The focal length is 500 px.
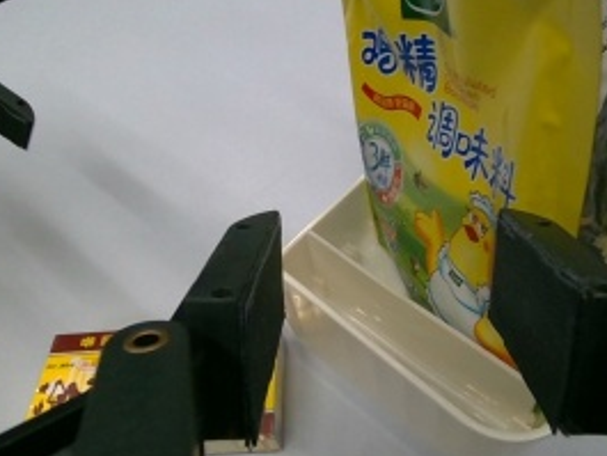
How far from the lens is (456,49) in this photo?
0.482 ft

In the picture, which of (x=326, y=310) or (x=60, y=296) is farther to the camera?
(x=60, y=296)

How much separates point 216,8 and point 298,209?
1.002ft

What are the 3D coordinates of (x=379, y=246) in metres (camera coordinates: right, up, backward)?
(0.047, -0.011, -0.305)

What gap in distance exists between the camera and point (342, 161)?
36.5 centimetres

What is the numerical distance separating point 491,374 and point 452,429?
1.54 inches

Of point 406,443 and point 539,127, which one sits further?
point 406,443

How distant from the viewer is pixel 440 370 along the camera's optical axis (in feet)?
0.75

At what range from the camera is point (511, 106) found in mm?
132

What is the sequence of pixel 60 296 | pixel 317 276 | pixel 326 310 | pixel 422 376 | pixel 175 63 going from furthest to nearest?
pixel 175 63 → pixel 60 296 → pixel 317 276 → pixel 422 376 → pixel 326 310

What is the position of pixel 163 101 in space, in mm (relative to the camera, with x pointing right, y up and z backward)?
(-119, 109, -436)

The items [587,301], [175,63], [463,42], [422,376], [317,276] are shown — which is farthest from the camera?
[175,63]

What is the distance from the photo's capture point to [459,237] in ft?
0.61

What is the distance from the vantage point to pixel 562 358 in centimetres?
7.3

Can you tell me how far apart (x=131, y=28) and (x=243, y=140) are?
23.0cm

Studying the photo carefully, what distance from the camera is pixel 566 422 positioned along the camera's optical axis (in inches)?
2.91

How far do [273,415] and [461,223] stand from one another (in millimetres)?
131

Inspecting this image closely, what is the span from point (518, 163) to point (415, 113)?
6.8 cm

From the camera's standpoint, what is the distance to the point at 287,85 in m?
0.43

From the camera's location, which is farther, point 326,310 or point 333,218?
point 333,218

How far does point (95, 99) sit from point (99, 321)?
0.754 feet

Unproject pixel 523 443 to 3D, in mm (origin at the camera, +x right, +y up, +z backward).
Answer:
(67, -66, -148)

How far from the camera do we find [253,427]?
0.08 m
